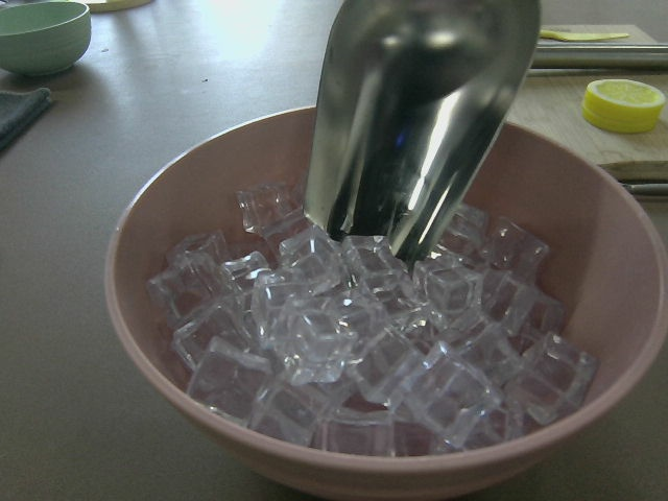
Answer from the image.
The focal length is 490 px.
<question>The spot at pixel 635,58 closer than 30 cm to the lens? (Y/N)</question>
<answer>N</answer>
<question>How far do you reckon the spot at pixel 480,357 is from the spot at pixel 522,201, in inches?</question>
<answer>3.2 in</answer>
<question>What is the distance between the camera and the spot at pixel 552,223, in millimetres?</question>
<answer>218 mm</answer>
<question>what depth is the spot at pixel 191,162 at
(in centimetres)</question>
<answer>21.8 cm</answer>
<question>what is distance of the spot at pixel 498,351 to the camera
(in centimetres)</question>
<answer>19.4 cm</answer>
